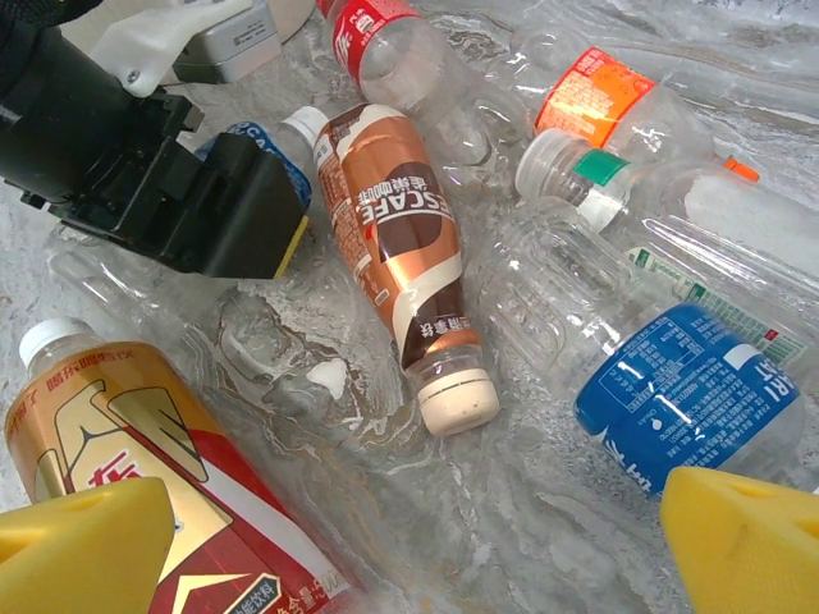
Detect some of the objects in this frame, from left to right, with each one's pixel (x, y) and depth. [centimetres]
clear bottle orange label: [114, 412]; 17.3 cm
clear plastic bottle: [472, 128]; 25.7 cm
clear plastic bottle: [568, 83]; 26.8 cm
clear bottle orange label: [589, 101]; 26.3 cm
clear bottle green label: [599, 166]; 23.8 cm
clear plastic bottle: [657, 380]; 16.4 cm
clear bottle blue label: [685, 389]; 16.0 cm
clear plastic bottle: [740, 248]; 20.8 cm

